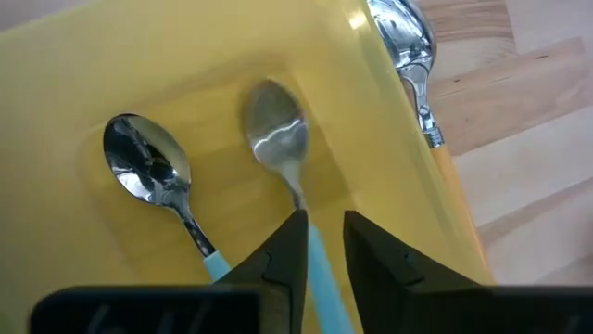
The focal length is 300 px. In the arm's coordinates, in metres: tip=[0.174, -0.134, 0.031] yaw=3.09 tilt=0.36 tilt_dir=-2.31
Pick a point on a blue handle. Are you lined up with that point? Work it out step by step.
Blue handle: at (315, 250)
Spot straight below the gripper: (301, 202)
Gap right in the picture: about 0.002 m
Gap up in the picture: about -0.019 m
Picture right, in the arm's axes = (cos(yaw), sin(yaw)) = (cos(3.09), sin(3.09)) = (-0.999, 0.052)
Picture up, in the arm's axes = (-sin(yaw), cos(yaw)) = (-0.052, -0.999)
Move = gap right * picture right + gap up * picture up = 0.002 * (-0.999, 0.052) + (-0.019) * (-0.052, -0.999) = (-0.001, 0.019) m
Target = tip + move = (0.174, -0.134) + (-0.001, 0.019) = (0.173, -0.115) m
Distance to move = sqrt((-0.001)^2 + 0.019^2) = 0.019 m
Lined up (within 0.02 m)? 0.019 < 0.02, so yes
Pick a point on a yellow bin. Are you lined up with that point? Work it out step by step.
Yellow bin: at (110, 56)
Spot straight below the gripper: (301, 202)
Gap right in the picture: about -0.085 m
Gap up in the picture: about 0.068 m
Picture right, in the arm's axes = (cos(yaw), sin(yaw)) = (cos(3.09), sin(3.09)) = (-0.999, 0.052)
Picture up, in the arm's axes = (-sin(yaw), cos(yaw)) = (-0.052, -0.999)
Move = gap right * picture right + gap up * picture up = -0.085 * (-0.999, 0.052) + 0.068 * (-0.052, -0.999) = (0.081, -0.072) m
Target = tip + move = (0.174, -0.134) + (0.081, -0.072) = (0.255, -0.206) m
Distance to move = sqrt(0.081^2 + (-0.072)^2) = 0.108 m
Lined up (within 0.02 m)? 0.108 >= 0.02, so no
